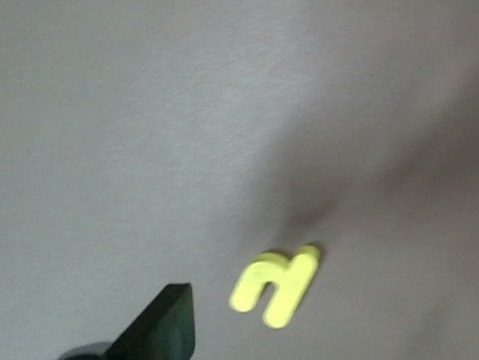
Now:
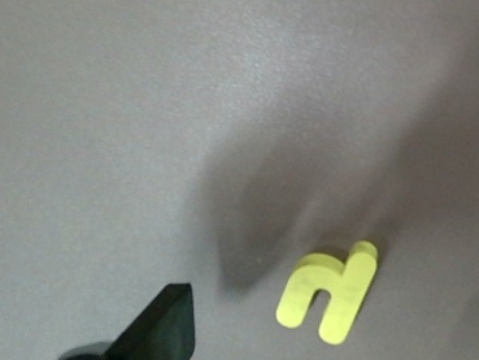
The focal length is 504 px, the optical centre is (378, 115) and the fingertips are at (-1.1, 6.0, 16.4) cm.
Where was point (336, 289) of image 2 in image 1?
[283, 281]
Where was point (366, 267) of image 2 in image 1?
[308, 265]
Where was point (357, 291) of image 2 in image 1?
[298, 284]
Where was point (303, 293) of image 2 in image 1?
[255, 284]
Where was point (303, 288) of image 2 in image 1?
[256, 280]
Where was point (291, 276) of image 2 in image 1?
[246, 270]
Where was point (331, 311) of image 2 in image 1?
[277, 300]
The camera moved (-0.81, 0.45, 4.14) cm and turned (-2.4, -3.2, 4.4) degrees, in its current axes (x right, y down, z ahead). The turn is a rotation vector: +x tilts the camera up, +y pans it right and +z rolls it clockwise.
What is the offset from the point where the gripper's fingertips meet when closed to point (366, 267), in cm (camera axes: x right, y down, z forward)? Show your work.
Match in image 1: (308, 265)
Lens distortion: small
Corrected for the turn = (308, 265) rotated by (2.4, 3.2, -4.4) degrees = (348, 245)
Shift in y = 245 - 267 = -22 px
Pixels from centre = 245 - 115 = 130 px
Depth = (focal length * move down - pixels from centre * move ahead) / shift = (504 * 0.45 - 130 * 4.14) / (-22) = (226.8 - 538.2) / (-22) = -311.4 / (-22) = 14.2 cm
Right of the camera = (x - centre x) * depth / focal length = (366 - 378) * 14.2 / 504 = -0.3 cm
Down from the camera = (y - centre y) * depth / focal length = (267 - 115) * 14.2 / 504 = 4.3 cm
From the fingertips = (right, down, depth) - fingertips = (-0.3, 4.3, 14.2) - (-1.1, 6.0, 16.4) = (0.8, -1.7, -2.2) cm
Would the fingertips close on that exact spot? no
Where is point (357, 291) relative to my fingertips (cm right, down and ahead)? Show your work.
Match in image 1: (298, 284)
Lens distortion: small
Corrected for the turn = (298, 284) rotated by (2.4, 3.2, -4.4) degrees = (340, 264)
Shift in y = 264 - 291 = -27 px
Pixels from centre = 264 - 115 = 149 px
Depth = (focal length * move down - pixels from centre * move ahead) / shift = (504 * 0.45 - 149 * 4.14) / (-27) = (226.8 - 616.86) / (-27) = -390.06 / (-27) = 14.4 cm
Right of the camera = (x - centre x) * depth / focal length = (357 - 378) * 14.4 / 504 = -0.6 cm
Down from the camera = (y - centre y) * depth / focal length = (291 - 115) * 14.4 / 504 = 5.0 cm
From the fingertips = (right, down, depth) - fingertips = (-0.6, 5.0, 14.4) - (-1.1, 6.0, 16.4) = (0.5, -1.0, -2.0) cm
Would the fingertips close on that exact spot? maybe
